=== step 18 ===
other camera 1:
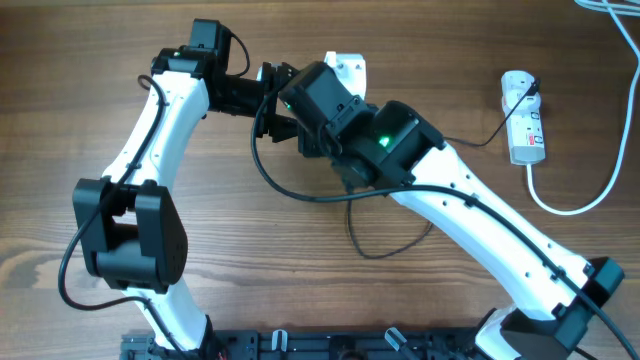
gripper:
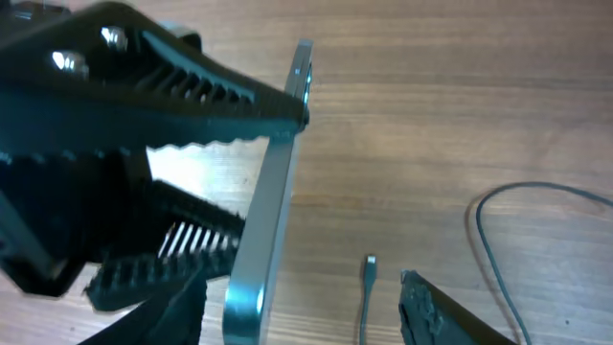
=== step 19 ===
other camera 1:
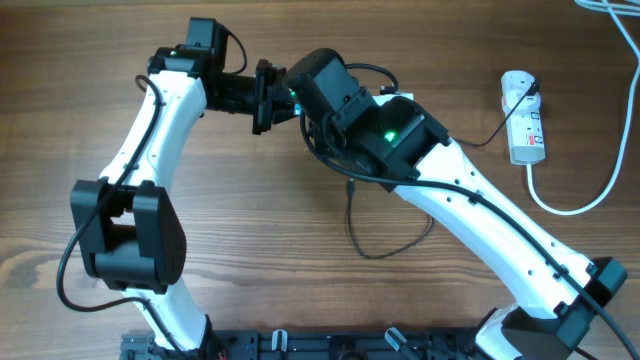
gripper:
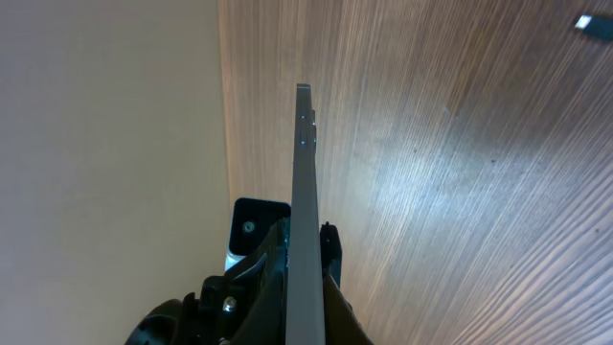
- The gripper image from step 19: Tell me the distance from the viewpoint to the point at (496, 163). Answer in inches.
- 12.1 inches
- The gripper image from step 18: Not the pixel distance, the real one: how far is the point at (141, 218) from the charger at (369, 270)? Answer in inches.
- 10.2 inches
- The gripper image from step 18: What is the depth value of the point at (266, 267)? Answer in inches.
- 2.7 inches
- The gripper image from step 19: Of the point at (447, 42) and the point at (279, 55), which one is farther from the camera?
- the point at (279, 55)
